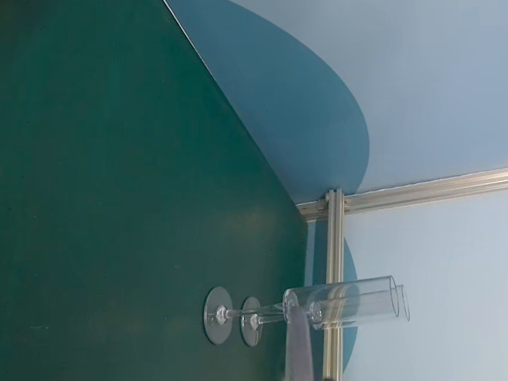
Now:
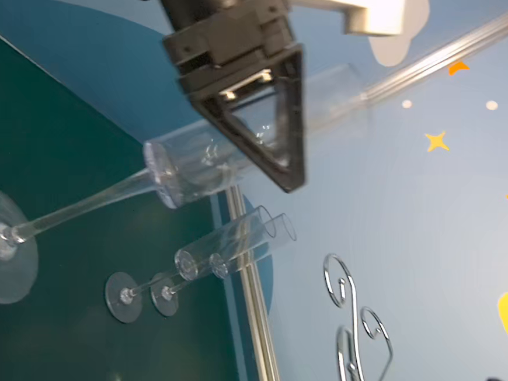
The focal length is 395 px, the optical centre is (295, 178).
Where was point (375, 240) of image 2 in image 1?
[485, 343]
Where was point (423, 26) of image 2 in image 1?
out of view
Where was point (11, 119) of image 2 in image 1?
[171, 108]
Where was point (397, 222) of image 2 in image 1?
out of view
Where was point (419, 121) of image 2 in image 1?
out of view
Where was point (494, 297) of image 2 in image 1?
out of view
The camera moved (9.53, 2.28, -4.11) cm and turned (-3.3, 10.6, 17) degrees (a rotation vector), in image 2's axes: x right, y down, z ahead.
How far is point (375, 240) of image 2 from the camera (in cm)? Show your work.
Match in image 1: (485, 343)
Lens distortion: small, but non-square pixels can throw off triangulation
Estimated depth ≈ 80.3 cm
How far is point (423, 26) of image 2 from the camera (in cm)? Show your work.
Match in image 1: out of view, so can't triangulate
Estimated depth ≈ 84.7 cm
